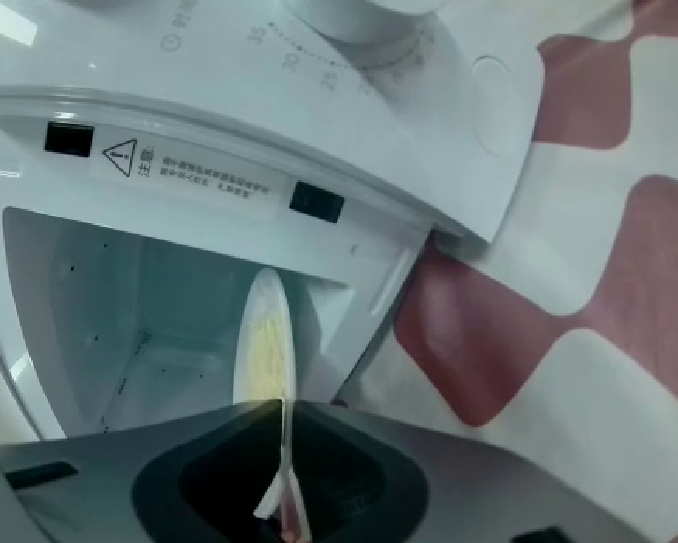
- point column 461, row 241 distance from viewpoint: 12.5cm
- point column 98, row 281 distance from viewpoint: 16.8cm
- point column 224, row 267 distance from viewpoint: 34.0cm
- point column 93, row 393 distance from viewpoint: 14.8cm
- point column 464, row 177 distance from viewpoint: 7.6cm
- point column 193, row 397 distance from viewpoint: 28.4cm
